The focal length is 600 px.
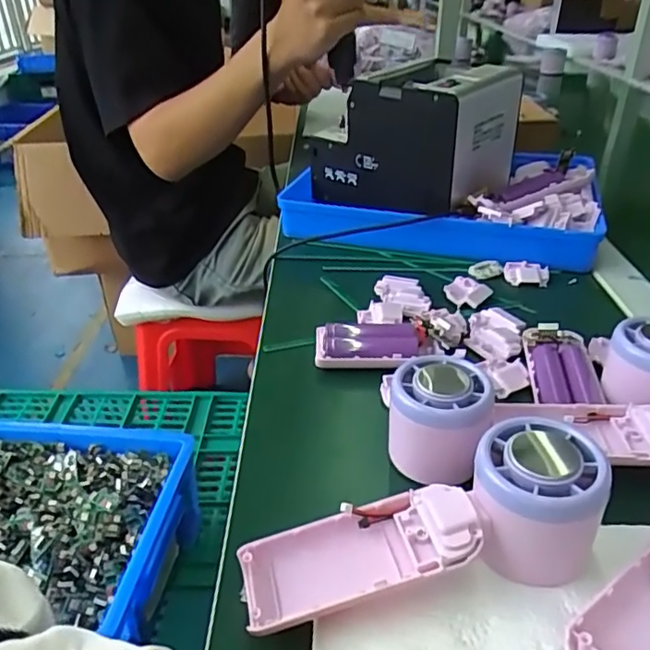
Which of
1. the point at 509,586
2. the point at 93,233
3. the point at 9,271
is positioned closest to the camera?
the point at 509,586

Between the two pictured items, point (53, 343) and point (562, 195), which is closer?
point (562, 195)

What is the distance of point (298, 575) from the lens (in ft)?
0.901

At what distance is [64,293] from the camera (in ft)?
6.343

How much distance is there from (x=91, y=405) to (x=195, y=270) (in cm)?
26.5

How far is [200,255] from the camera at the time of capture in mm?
945

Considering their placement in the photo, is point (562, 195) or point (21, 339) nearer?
point (562, 195)

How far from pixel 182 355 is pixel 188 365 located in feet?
0.216

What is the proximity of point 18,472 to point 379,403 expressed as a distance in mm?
472

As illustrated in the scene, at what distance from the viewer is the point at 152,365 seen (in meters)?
1.103

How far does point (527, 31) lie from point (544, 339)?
180.6 centimetres

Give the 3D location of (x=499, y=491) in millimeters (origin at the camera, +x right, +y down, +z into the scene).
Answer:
(74, 71, 253)

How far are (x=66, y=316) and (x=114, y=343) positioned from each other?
284 mm

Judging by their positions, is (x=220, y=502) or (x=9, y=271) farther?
(x=9, y=271)

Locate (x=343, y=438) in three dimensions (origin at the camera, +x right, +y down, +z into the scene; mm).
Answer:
(12, 76, 403)

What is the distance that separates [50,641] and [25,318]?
1.891m

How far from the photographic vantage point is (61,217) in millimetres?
1309

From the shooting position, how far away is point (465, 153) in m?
0.562

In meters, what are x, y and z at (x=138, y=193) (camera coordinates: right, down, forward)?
(-0.277, -0.196, 0.887)

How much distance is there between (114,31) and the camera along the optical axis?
722mm

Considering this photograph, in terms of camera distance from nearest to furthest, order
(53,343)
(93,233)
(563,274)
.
(563,274), (93,233), (53,343)

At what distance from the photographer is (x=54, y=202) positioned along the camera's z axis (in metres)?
1.290

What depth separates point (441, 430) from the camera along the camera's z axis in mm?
313
